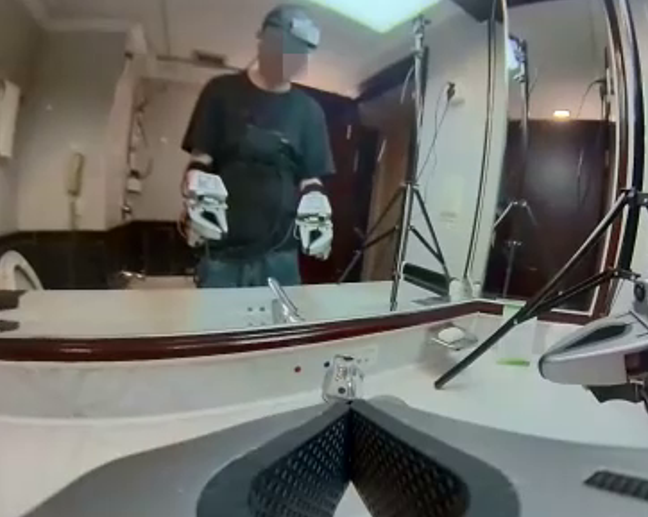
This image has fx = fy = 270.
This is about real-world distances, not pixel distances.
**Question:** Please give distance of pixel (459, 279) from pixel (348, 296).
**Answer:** Just about 0.421 meters.

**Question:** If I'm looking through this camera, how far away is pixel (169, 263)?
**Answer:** I'd estimate 1.899 meters.

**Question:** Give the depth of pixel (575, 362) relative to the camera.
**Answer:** Looks like 0.158 meters.

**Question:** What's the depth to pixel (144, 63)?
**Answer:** Roughly 1.347 meters.

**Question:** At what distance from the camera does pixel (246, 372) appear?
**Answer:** Approximately 0.378 meters.

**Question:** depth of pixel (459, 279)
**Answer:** Its depth is about 0.921 meters.

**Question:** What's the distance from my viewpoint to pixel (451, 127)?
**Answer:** It's roughly 0.981 meters from the lens.

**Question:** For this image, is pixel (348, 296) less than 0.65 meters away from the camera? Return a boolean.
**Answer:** false

